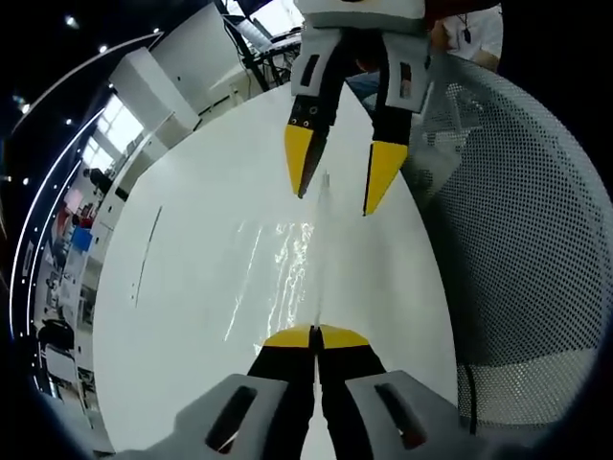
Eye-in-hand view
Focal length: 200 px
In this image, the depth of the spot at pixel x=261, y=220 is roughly 29.2 cm.
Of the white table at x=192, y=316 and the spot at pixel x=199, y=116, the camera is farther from the spot at pixel x=199, y=116.
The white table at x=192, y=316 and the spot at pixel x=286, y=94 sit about 62.4 cm from each other.
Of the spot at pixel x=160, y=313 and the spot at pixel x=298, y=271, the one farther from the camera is the spot at pixel x=160, y=313.
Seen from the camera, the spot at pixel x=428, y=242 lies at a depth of 19.3 cm.
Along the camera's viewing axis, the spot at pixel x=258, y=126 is 46.4 cm out.
